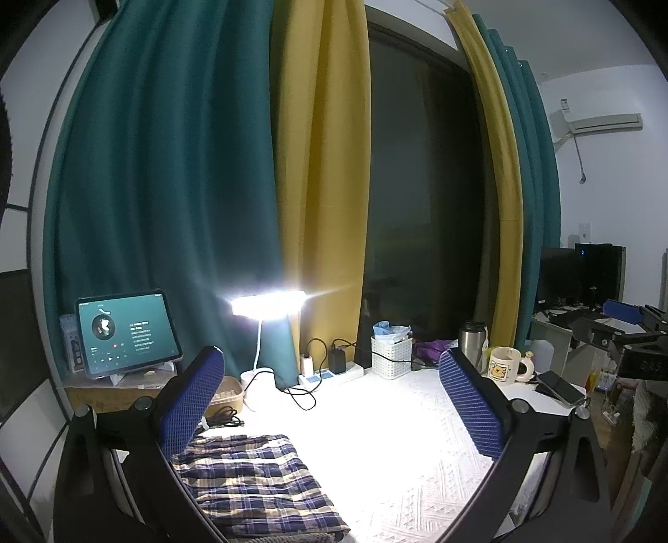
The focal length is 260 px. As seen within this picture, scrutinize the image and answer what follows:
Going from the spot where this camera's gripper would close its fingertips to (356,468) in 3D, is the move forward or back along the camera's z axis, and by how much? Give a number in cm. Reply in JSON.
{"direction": "forward", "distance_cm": 22.1}

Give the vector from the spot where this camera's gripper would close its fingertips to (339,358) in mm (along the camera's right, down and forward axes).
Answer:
(19, 194, 569)

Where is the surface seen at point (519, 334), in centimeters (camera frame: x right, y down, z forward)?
(82.4, 25.2, 89.2)

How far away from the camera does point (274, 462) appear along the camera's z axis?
33.6 cm

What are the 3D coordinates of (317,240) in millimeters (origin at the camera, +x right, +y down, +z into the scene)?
(-39, -91, 644)

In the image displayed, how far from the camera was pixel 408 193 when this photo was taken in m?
0.828

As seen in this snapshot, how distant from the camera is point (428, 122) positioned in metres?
0.817

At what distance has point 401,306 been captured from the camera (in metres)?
0.868

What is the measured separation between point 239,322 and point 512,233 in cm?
91.0

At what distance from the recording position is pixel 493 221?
0.857m

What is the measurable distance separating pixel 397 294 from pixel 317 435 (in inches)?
21.52

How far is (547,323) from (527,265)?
0.523 m

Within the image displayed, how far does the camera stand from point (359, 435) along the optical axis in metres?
0.447

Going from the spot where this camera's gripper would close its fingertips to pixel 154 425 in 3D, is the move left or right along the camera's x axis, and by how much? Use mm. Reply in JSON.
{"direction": "left", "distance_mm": 56}

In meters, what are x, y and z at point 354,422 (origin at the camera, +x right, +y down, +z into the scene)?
(0.048, 0.315, 0.494)

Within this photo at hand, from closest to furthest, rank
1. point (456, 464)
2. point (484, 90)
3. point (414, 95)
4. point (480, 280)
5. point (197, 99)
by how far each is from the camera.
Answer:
point (456, 464)
point (197, 99)
point (484, 90)
point (414, 95)
point (480, 280)

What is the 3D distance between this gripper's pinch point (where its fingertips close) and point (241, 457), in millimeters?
363

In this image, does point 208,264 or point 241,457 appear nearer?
point 241,457

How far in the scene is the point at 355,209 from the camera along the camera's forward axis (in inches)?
25.18

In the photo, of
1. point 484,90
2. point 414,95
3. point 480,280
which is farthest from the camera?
point 480,280

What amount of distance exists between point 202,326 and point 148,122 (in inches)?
20.94

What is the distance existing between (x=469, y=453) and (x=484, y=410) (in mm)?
443

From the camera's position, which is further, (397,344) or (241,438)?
(397,344)

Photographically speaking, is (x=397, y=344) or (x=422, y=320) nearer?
(x=397, y=344)

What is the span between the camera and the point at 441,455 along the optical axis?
1.169ft

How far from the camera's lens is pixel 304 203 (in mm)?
597

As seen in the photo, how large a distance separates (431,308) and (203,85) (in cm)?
102.9
